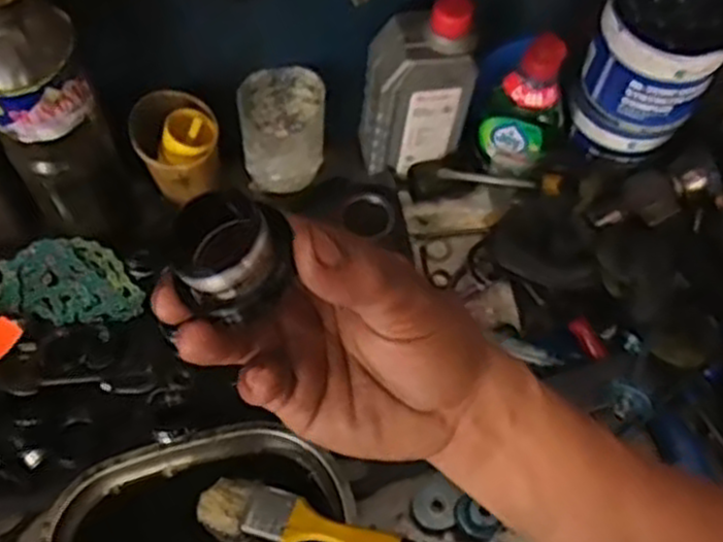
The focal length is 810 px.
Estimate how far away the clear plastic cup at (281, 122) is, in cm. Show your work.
Endpoints: (282, 66), (282, 194)
Real size ≈ 11.1 cm
Apparent size = 194 - 66 = 128 px
Distance = focal length × real size / apparent size = 810 × 11.1 / 128 = 70.2 cm
